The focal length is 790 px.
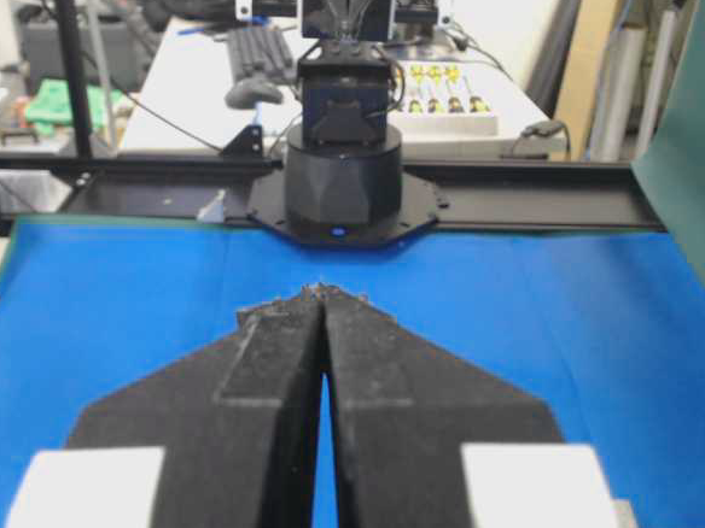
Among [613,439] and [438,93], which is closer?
[613,439]

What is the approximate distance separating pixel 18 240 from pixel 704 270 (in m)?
0.685

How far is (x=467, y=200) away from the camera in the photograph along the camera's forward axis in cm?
92.1

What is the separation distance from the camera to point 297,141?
2.631 ft

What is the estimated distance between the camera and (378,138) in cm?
79.8

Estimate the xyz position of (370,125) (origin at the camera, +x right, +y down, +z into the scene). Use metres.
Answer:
(0.017, -0.138, 0.786)

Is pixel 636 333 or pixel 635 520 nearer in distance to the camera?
pixel 635 520

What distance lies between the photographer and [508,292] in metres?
0.740

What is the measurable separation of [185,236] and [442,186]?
1.069ft

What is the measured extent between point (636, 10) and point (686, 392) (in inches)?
88.77

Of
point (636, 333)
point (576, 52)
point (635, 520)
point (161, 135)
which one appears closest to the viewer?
point (635, 520)

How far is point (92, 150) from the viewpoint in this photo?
39.70 inches

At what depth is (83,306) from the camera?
684 mm

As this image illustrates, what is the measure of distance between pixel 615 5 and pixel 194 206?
7.330ft

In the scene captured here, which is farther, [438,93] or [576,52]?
[576,52]

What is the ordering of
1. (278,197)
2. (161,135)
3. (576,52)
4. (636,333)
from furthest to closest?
(576,52) > (161,135) > (278,197) > (636,333)

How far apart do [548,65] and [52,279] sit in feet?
8.873

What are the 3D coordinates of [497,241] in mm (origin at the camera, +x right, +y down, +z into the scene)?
(153, -23, 830)

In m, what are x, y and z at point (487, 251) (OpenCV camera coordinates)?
(0.138, -0.013, 0.810)

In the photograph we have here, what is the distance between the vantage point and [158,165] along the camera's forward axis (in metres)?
0.953

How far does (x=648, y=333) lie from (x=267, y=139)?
1.965ft

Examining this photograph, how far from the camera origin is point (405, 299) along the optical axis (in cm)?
72.0

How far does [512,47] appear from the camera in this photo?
299.4cm
